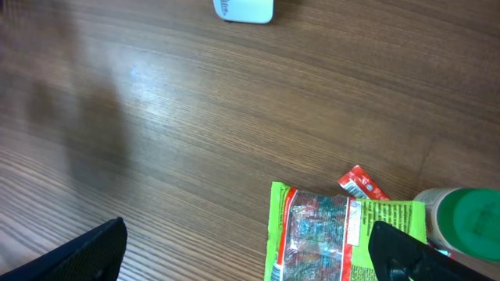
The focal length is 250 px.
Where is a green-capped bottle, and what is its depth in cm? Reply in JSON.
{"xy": [469, 222], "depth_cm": 23.6}
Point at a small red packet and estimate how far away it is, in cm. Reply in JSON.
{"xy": [361, 185], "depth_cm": 31.8}
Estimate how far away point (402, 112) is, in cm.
34.4
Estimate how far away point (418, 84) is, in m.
0.350
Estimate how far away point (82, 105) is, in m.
0.402
